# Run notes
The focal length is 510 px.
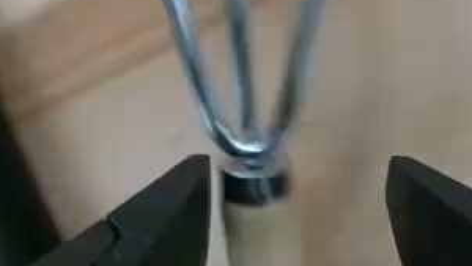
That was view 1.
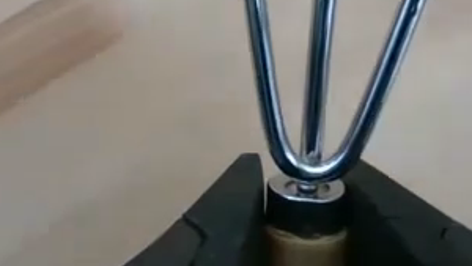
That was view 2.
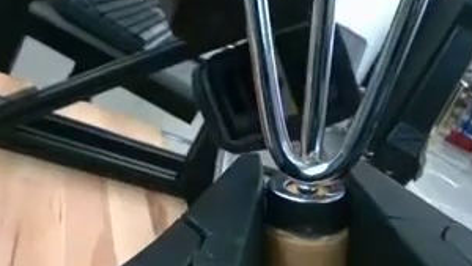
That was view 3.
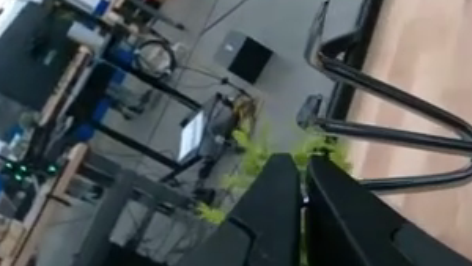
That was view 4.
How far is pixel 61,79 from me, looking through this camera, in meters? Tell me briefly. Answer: The camera depth at pixel 61,79 is 3.251 m.
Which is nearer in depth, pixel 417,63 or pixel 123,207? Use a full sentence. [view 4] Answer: Weighing pixel 417,63 against pixel 123,207 for camera distance, the nearer is pixel 417,63.
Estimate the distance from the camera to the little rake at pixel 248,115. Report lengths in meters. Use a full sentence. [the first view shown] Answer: The little rake at pixel 248,115 appears at a camera distance of 0.138 m.
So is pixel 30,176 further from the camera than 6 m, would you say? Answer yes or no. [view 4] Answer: no
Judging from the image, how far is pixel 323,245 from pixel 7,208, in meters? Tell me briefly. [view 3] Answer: The 3D distance between pixel 323,245 and pixel 7,208 comes to 0.382 m.
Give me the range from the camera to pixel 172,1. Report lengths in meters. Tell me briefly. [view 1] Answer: Pixel 172,1 has a depth from the camera of 0.135 m.
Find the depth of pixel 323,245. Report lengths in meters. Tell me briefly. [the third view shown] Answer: The range from the camera to pixel 323,245 is 0.091 m.
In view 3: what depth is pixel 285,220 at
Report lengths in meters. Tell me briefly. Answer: The distance from the camera to pixel 285,220 is 0.092 m.
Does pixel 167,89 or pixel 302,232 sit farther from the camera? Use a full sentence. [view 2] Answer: Of pixel 167,89 and pixel 302,232, the camera is farther from pixel 167,89.
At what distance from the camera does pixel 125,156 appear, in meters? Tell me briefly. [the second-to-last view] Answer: Pixel 125,156 is at a depth of 0.538 m.
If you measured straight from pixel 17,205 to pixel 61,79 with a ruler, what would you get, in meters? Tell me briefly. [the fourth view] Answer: Straight-line distance, pixel 17,205 to pixel 61,79: 0.848 m.
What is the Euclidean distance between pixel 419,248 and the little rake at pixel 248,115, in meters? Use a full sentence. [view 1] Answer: As the crow flies, pixel 419,248 to the little rake at pixel 248,115 is 0.062 m.
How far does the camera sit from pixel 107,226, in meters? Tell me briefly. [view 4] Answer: The camera sees pixel 107,226 at a depth of 2.944 m.
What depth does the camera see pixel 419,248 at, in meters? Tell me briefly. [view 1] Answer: The camera is separated from pixel 419,248 by 0.090 m.
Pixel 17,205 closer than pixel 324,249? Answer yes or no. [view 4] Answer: no
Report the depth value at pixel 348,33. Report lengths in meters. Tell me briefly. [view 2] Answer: The depth of pixel 348,33 is 0.166 m.
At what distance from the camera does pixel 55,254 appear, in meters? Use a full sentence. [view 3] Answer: Seen from the camera, pixel 55,254 lies at a depth of 0.398 m.
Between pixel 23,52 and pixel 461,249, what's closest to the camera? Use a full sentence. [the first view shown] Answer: Looking at pixel 23,52 and pixel 461,249, the camera sits closer to pixel 461,249.
